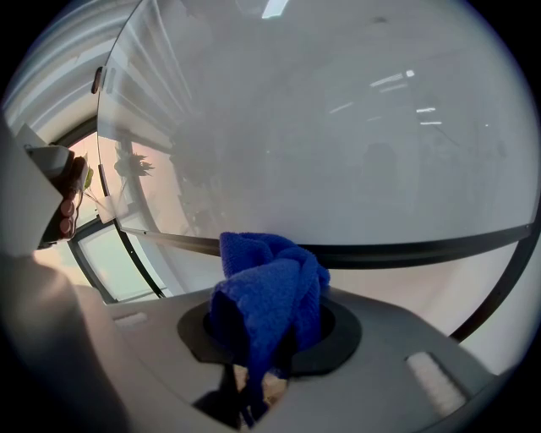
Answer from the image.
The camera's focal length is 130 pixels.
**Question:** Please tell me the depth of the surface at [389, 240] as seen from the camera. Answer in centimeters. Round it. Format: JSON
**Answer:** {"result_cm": 7}

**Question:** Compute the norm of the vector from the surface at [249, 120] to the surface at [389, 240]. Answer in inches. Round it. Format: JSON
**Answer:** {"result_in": 5}

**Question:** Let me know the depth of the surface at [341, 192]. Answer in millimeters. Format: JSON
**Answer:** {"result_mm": 75}

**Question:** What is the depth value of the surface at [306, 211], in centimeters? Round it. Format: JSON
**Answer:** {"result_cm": 9}

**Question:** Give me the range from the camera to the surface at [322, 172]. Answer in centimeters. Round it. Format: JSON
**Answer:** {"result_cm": 7}

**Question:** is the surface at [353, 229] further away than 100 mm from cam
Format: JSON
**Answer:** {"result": false}

